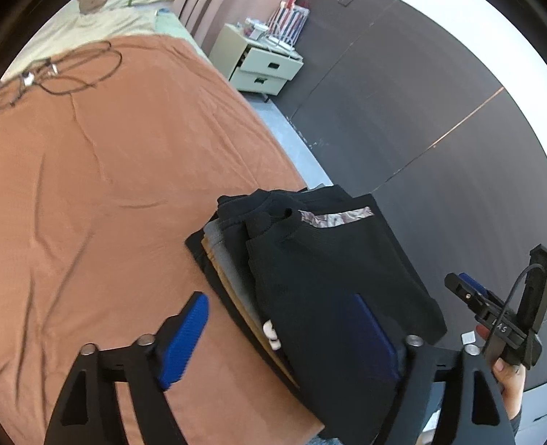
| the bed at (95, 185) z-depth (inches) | 9.3 |
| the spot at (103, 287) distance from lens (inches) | 7.5 |
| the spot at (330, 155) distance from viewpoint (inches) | 47.7 |
